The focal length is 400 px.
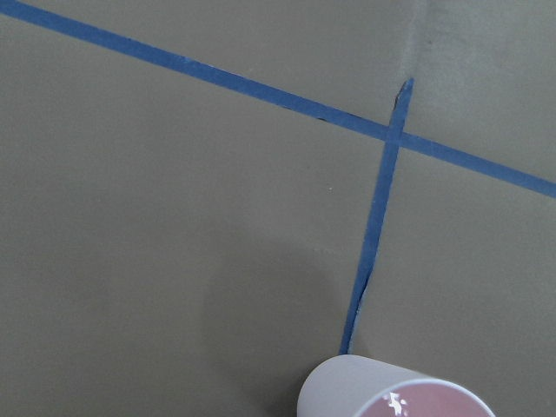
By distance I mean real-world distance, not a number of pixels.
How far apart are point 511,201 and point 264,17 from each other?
0.648ft

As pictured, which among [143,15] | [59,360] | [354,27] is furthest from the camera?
[354,27]

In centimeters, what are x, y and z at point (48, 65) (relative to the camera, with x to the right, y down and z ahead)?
(-12.5, -7.9, 22.0)

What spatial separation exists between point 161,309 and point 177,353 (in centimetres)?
2.5

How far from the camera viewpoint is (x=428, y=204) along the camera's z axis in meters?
0.254

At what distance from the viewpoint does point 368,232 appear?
24.5 cm

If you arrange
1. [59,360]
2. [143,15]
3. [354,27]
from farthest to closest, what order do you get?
1. [354,27]
2. [143,15]
3. [59,360]

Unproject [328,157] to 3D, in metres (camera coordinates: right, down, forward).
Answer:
(0.031, -0.032, 0.245)

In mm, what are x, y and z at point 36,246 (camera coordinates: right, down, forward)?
(-125, 18, 209)

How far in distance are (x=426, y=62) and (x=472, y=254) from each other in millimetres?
128

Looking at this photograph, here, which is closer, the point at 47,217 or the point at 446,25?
the point at 47,217

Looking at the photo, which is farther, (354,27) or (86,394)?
(354,27)

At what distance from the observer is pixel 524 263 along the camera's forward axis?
0.862ft

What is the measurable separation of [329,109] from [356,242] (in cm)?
8.3

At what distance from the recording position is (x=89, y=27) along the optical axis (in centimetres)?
22.6

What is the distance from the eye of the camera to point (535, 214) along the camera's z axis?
26.8 centimetres

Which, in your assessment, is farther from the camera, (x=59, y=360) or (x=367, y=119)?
(x=367, y=119)

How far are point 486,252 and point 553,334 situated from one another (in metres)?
0.071

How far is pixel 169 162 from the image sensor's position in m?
0.226

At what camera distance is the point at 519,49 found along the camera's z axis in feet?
0.918

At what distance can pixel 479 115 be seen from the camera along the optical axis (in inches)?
10.55

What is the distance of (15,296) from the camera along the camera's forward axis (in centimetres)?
20.5

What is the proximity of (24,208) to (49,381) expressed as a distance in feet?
0.294
